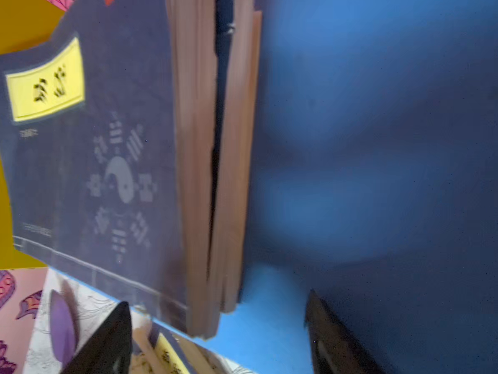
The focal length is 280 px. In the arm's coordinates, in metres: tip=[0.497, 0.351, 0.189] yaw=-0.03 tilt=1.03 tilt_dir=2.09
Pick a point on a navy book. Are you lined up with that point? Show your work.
Navy book: pixel (82, 92)
Spot straight below the gripper: (256, 310)
Gap right in the picture ≈ -0.062 m
Gap up in the picture ≈ 0.092 m
Picture right, in the arm's axes = (cos(yaw), sin(yaw)) = (cos(-0.03), sin(-0.03)) = (1.000, -0.030)
Picture up, in the arm's axes = (-sin(yaw), cos(yaw)) = (0.030, 1.000)
Move = gap right · picture right + gap up · picture up = -0.062 · (1.000, -0.030) + 0.092 · (0.030, 1.000) = (-0.059, 0.094) m
Target = tip + move = (0.497, 0.351) + (-0.059, 0.094) = (0.438, 0.445) m
Length of the move = √((-0.059)² + 0.094²) = 0.111 m
Lined up (within 0.02 m)? 0.111 ≥ 0.02, so no
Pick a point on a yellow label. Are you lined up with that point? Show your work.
Yellow label: pixel (46, 88)
Spot straight below the gripper: (256, 310)
Gap right in the picture ≈ -0.105 m
Gap up in the picture ≈ 0.110 m
Picture right, in the arm's axes = (cos(yaw), sin(yaw)) = (cos(-0.03), sin(-0.03)) = (1.000, -0.030)
Picture up, in the arm's axes = (-sin(yaw), cos(yaw)) = (0.030, 1.000)
Move = gap right · picture right + gap up · picture up = -0.105 · (1.000, -0.030) + 0.110 · (0.030, 1.000) = (-0.102, 0.113) m
Target = tip + move = (0.497, 0.351) + (-0.102, 0.113) = (0.395, 0.464) m
Length of the move = √((-0.102)² + 0.113²) = 0.152 m
Lined up (within 0.02 m)? 0.152 ≥ 0.02, so no
